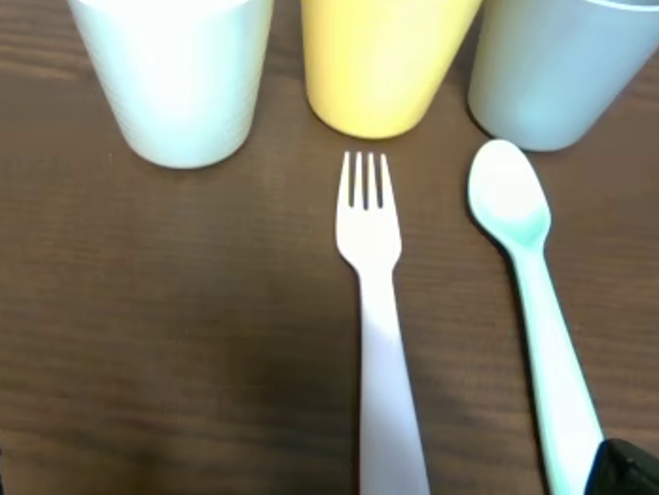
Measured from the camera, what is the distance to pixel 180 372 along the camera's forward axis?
21.0 cm

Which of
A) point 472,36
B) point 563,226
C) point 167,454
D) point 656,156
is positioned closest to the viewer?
point 167,454

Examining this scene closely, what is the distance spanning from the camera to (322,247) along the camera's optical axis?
248mm

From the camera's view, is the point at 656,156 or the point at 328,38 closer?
the point at 328,38

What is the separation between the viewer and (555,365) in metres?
0.221

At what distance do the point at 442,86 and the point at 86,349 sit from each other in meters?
0.210

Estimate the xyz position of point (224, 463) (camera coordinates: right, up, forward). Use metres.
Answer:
(-0.034, -0.069, 0.194)

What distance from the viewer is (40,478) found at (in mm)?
184

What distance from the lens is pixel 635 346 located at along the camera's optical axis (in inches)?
9.38

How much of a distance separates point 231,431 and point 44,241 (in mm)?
106

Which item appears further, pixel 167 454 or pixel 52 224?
pixel 52 224

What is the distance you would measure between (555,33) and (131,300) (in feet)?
0.612

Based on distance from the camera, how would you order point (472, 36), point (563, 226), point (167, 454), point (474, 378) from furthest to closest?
point (472, 36)
point (563, 226)
point (474, 378)
point (167, 454)

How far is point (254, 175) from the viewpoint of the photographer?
0.265 metres

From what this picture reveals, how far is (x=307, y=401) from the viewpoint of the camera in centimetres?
21.0

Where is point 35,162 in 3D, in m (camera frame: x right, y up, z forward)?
(-0.126, 0.037, 0.255)

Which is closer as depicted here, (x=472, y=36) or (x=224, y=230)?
(x=224, y=230)

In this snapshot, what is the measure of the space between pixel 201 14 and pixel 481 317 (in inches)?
5.79

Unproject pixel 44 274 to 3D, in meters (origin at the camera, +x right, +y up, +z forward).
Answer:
(-0.108, -0.010, 0.225)

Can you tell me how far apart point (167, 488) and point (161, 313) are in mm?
62

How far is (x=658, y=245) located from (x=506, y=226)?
68 millimetres

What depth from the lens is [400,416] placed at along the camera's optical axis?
20.6 centimetres

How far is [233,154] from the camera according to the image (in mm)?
271
